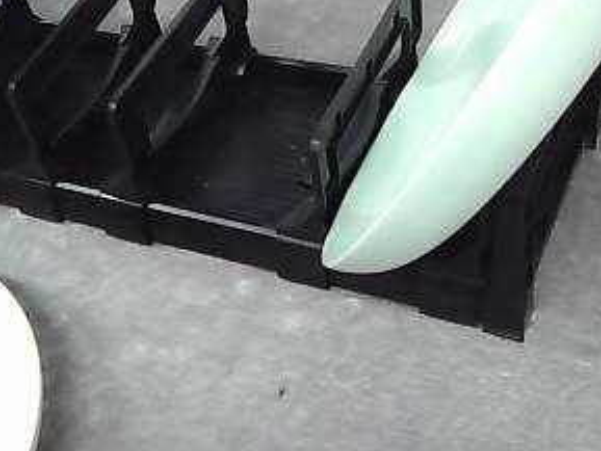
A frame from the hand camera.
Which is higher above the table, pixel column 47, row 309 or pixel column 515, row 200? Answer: Pixel column 515, row 200.
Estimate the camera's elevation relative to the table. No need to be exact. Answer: 12 in.
